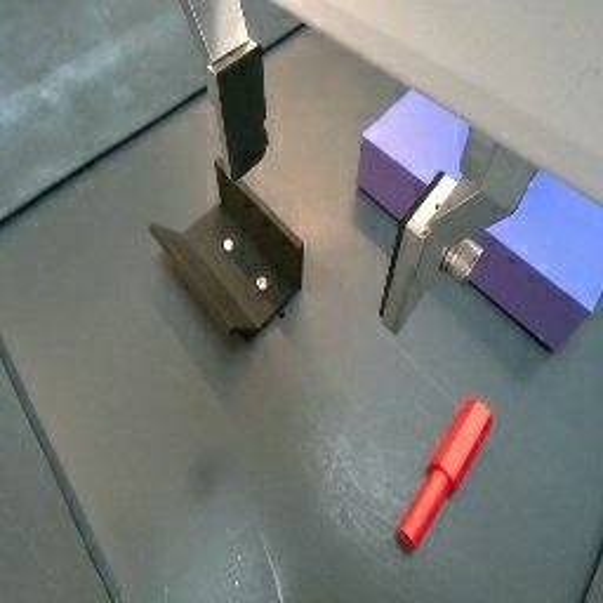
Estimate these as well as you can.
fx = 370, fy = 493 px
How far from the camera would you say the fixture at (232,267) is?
about 36.0 centimeters
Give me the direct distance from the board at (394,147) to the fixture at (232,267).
about 18.4 centimeters
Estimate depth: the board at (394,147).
about 36.5 centimeters
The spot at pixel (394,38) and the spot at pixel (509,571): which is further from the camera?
the spot at pixel (509,571)
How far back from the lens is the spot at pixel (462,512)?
about 27.1 centimeters
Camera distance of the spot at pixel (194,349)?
about 32.8 centimeters
